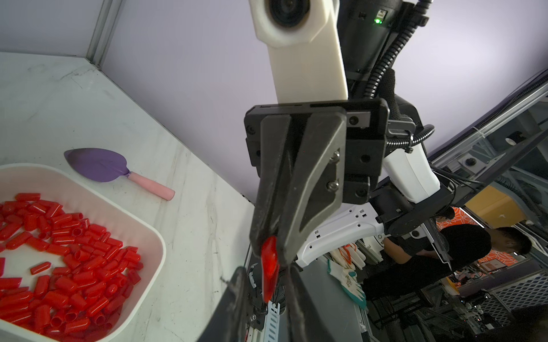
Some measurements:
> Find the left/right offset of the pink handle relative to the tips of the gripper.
25.4 cm left
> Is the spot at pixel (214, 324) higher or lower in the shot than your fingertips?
lower
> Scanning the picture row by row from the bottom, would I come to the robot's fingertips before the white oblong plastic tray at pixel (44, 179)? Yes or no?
yes
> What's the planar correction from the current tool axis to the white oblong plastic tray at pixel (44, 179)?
34.4 cm left / 5.9 cm down
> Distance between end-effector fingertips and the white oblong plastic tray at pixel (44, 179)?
39.9 cm
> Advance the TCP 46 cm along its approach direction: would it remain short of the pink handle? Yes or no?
no
